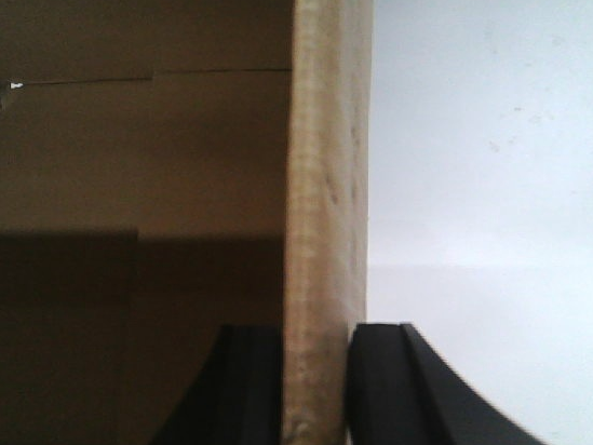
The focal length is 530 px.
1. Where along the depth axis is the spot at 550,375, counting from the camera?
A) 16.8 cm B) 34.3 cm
B)
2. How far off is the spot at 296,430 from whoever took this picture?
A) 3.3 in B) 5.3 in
A)
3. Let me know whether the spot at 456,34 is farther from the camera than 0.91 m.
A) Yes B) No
B)
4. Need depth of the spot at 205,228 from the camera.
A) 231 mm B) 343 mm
B)
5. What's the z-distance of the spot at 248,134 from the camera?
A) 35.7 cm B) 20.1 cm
A)
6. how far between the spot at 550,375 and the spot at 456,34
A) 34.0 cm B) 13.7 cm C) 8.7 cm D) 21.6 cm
A)
